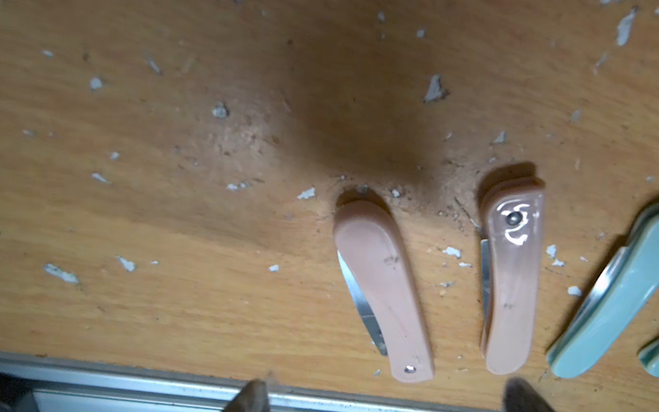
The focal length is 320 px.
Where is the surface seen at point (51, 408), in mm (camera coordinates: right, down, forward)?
(-138, 96, 183)

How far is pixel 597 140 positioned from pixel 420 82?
67 mm

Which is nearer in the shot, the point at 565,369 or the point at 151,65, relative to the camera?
the point at 151,65

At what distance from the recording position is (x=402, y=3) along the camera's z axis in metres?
0.09

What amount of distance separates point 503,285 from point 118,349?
17.6 centimetres

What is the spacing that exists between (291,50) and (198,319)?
117 mm

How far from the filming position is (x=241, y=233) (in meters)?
0.13

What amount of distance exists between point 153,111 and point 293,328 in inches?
3.97

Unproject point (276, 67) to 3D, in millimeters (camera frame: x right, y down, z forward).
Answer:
(-14, -37, 97)

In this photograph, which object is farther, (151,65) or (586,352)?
(586,352)

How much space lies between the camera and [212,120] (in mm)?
106

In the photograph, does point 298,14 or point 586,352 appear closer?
point 298,14

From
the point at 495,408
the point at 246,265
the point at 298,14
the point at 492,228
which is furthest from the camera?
the point at 495,408

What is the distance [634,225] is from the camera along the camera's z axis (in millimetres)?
115

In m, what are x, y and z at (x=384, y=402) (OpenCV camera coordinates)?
(0.033, 0.108, 0.183)

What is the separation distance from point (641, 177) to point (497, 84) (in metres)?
0.07

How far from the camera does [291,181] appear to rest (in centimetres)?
11.5

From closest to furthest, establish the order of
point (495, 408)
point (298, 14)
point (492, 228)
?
point (298, 14)
point (492, 228)
point (495, 408)

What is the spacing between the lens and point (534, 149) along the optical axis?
103 millimetres

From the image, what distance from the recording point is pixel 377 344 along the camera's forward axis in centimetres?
14.9

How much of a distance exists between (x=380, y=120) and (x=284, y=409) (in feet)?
0.53

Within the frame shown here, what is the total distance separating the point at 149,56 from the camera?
0.10 metres

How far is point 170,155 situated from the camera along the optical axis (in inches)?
4.45
